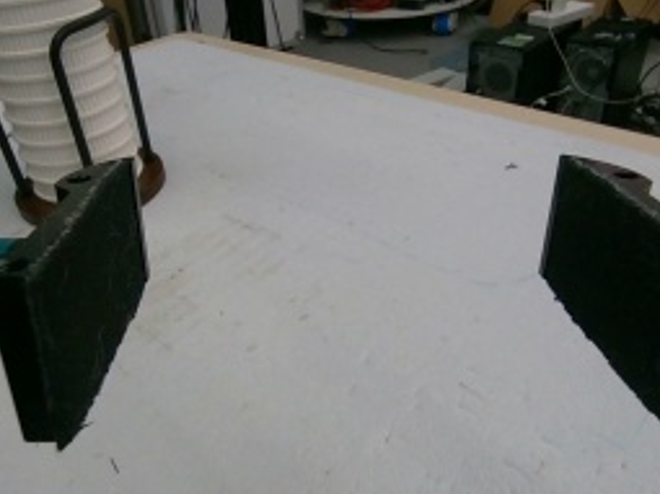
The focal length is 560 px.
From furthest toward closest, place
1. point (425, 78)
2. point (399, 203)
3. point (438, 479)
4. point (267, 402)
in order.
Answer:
point (425, 78) > point (399, 203) > point (267, 402) > point (438, 479)

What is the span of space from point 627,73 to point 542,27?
28.5 centimetres

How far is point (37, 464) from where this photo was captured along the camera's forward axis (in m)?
0.226

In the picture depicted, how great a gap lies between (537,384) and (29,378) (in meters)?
0.224

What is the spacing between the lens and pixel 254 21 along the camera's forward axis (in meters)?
1.495

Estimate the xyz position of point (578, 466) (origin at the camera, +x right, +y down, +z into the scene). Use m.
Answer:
(0.093, 0.083, 0.220)

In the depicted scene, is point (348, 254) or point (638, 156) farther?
point (638, 156)

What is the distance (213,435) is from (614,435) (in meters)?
0.160

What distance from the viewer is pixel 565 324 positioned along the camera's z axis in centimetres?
28.0

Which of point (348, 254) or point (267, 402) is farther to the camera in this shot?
point (348, 254)

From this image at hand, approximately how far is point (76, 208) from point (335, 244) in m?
0.262

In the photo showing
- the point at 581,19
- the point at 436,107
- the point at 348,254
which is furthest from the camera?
the point at 581,19

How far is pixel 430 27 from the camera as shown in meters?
3.038

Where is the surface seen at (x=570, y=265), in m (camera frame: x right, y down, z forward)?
(0.045, 0.003, 0.108)

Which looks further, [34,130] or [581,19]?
[581,19]

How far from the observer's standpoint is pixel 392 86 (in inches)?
21.80

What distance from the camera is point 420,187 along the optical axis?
391 millimetres

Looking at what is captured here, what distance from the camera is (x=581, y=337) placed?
272 mm

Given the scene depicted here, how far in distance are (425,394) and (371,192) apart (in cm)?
17.3

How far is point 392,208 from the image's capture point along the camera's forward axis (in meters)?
0.370

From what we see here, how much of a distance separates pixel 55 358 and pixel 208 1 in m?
1.794

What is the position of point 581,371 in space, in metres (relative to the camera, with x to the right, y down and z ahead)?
(0.110, 0.055, 0.256)

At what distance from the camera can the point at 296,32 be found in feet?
8.380
